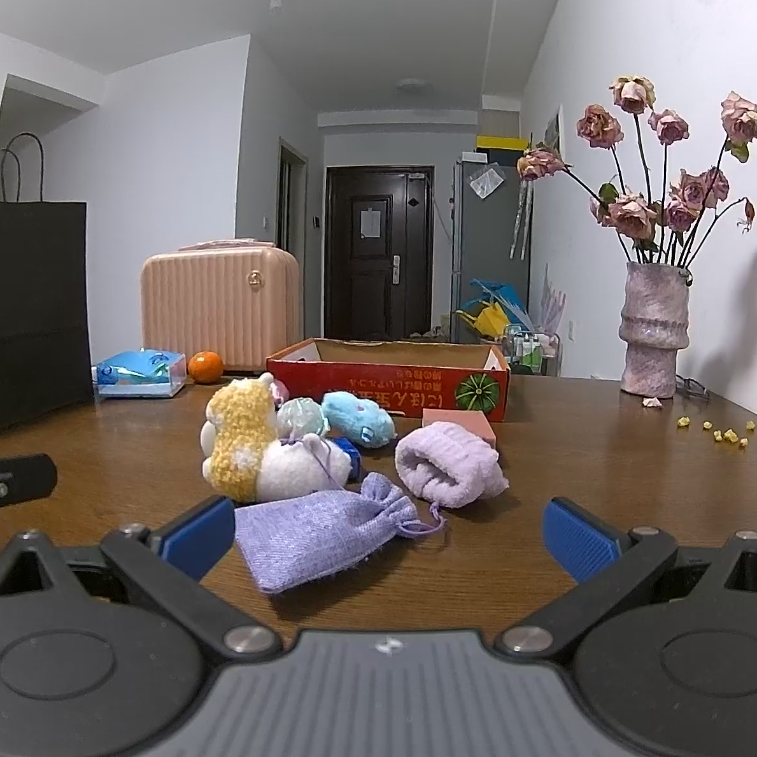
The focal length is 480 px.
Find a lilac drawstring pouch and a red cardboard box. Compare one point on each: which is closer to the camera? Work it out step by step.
Lilac drawstring pouch: pixel (292, 542), depth: about 26.4 cm
Red cardboard box: pixel (409, 379), depth: about 61.2 cm
Compare the depths: 26.4 < 61.2
Closer: lilac drawstring pouch
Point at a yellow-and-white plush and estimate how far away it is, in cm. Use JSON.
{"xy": [246, 465], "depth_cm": 35.5}
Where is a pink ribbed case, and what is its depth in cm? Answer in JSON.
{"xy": [228, 298], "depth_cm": 82.1}
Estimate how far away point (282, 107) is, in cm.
341.6
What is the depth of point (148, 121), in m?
2.73
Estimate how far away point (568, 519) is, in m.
0.12
